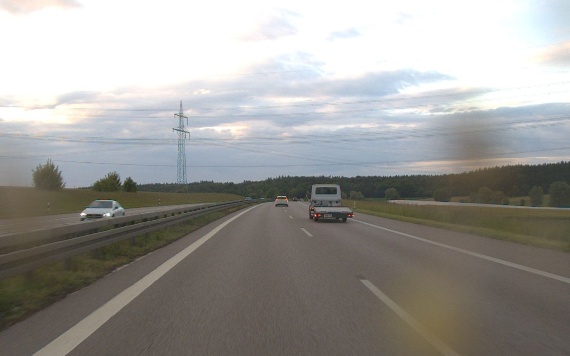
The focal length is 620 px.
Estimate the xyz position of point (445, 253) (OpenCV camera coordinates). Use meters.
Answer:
(4.37, 1.96, 17.01)

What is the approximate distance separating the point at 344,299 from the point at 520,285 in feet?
11.9

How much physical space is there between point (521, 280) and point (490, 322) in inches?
170

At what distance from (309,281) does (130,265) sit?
438 centimetres

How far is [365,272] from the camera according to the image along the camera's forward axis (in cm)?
1274

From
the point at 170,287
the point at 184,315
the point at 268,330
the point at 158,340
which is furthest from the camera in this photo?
the point at 170,287

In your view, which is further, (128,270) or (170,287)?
(128,270)

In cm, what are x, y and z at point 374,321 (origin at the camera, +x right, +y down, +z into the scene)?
(111, 170, 772)

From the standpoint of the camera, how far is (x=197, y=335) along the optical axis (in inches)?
269

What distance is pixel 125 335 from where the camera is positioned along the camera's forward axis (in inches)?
266

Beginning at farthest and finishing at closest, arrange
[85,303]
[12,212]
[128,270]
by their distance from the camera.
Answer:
[12,212], [128,270], [85,303]

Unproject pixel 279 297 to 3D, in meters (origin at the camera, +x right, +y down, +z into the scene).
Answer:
(-0.09, 1.75, 9.46)

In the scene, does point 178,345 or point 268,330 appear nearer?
point 178,345

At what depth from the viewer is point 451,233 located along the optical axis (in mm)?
26359

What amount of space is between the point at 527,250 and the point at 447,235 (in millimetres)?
5898

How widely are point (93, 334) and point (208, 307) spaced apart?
2.04 meters

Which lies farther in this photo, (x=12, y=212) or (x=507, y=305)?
(x=12, y=212)

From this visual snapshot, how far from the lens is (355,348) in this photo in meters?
6.34

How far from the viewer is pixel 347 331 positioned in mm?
7143

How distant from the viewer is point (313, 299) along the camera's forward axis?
30.3ft

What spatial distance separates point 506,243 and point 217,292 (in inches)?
554

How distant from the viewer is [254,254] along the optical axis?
1617 cm

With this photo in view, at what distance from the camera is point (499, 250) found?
1813 centimetres
